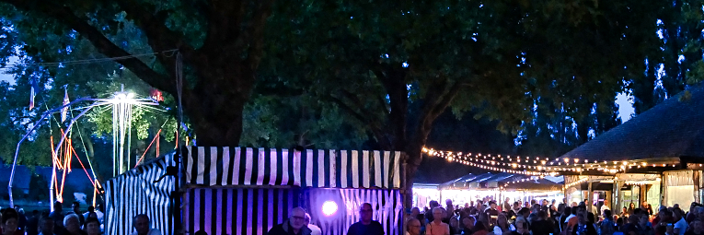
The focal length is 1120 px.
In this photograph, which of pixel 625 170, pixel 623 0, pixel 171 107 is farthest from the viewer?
pixel 625 170

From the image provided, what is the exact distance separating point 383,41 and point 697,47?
690cm

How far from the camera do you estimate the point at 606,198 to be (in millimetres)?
36796

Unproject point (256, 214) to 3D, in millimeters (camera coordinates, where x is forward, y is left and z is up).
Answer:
(14683, 1229, -1253)

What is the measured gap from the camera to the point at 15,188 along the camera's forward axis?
63.2 metres

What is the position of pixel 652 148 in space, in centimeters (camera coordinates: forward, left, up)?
(3126, -852, -87)

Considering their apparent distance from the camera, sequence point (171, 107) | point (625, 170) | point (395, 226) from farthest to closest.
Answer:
1. point (625, 170)
2. point (171, 107)
3. point (395, 226)

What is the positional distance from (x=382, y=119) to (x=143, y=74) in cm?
1396

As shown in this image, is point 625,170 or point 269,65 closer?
point 269,65

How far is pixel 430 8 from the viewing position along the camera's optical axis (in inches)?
755

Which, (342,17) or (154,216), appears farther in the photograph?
(342,17)

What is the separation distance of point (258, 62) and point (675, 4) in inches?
621

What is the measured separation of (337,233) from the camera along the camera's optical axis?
50.4ft

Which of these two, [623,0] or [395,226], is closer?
[395,226]

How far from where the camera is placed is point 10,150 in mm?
43822

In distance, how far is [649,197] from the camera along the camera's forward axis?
32756 mm

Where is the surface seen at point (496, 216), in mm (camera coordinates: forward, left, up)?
(25699, -3332, -2269)

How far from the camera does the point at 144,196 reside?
16451 millimetres

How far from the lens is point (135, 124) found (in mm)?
39048

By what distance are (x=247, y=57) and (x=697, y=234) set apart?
815 cm

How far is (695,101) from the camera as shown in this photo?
33.9 meters

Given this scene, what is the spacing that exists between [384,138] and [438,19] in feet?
29.6

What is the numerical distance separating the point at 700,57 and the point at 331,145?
89.9 ft
